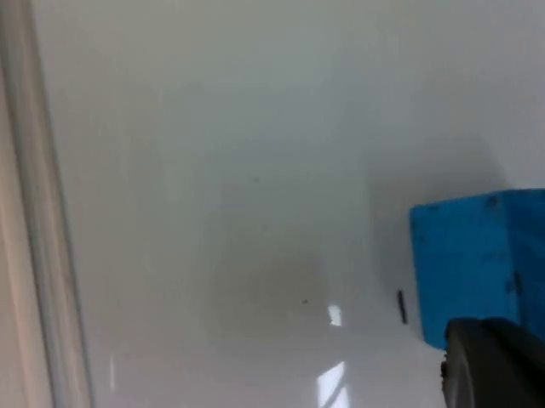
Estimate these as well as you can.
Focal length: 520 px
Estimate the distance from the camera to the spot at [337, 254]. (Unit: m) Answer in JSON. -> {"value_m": 0.185}
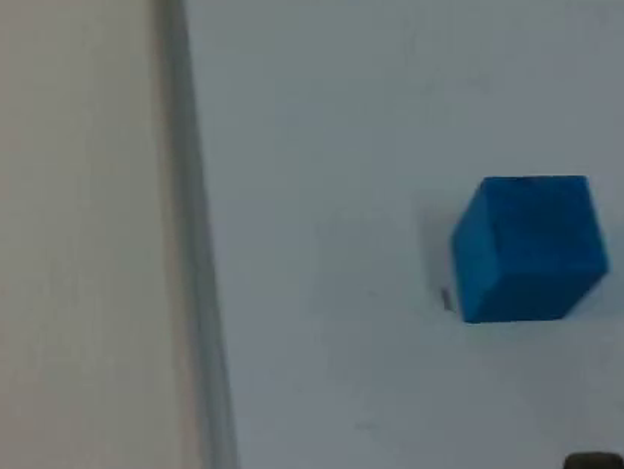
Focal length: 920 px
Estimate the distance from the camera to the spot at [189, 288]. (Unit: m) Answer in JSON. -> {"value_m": 0.417}
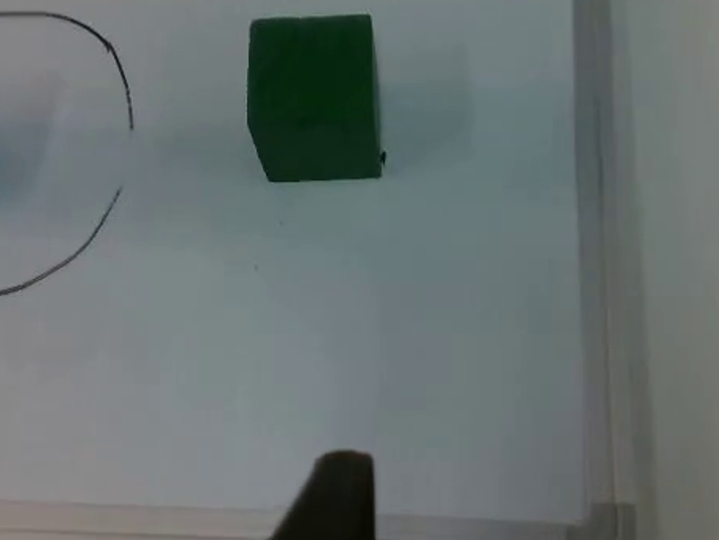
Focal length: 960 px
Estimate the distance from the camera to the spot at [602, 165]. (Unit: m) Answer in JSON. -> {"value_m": 0.397}
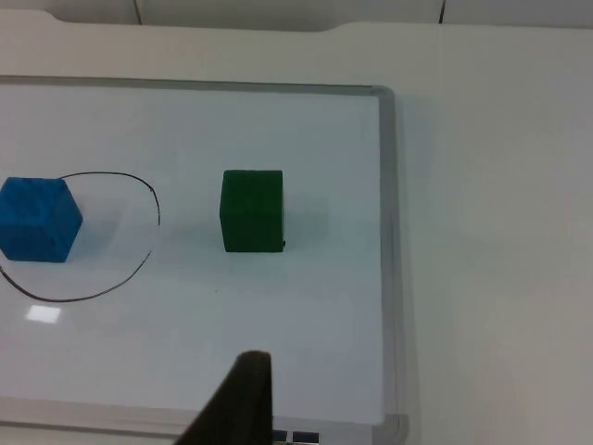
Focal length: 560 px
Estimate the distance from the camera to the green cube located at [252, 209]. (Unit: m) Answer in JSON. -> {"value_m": 0.432}
